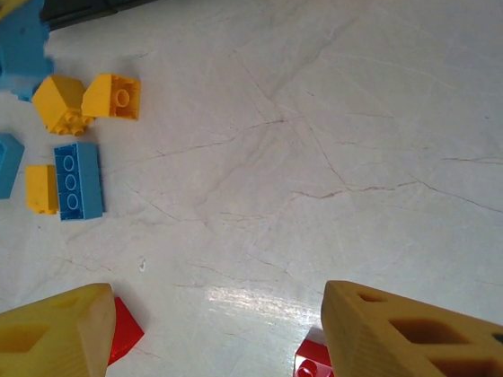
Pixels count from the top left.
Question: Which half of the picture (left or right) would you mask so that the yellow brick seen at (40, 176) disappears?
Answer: left

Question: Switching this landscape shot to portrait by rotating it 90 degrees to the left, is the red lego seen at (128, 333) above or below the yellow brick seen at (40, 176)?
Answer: above

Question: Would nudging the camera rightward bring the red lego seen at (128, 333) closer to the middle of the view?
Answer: no

